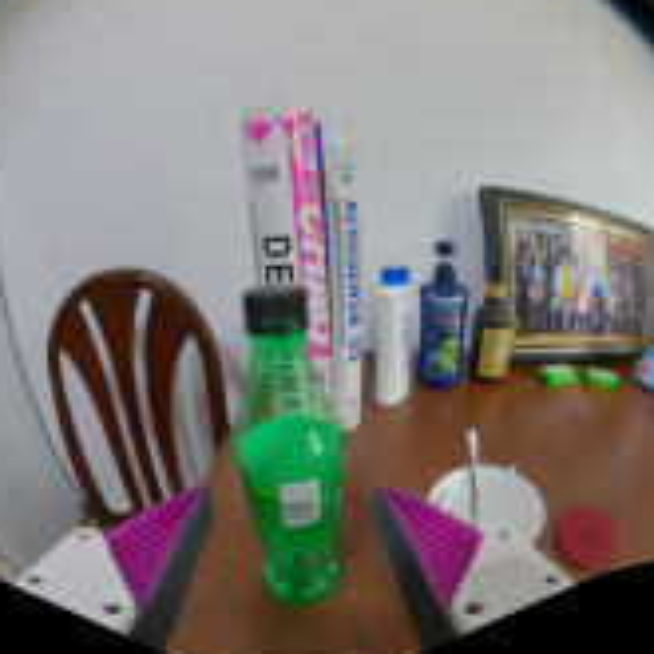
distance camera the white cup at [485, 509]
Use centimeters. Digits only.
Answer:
23.2
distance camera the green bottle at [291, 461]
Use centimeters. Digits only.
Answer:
15.8
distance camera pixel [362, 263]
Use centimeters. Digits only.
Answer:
68.6
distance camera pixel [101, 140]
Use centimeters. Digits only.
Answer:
60.1
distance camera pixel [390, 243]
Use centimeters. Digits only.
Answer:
67.1
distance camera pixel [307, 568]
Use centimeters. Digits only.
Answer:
19.6
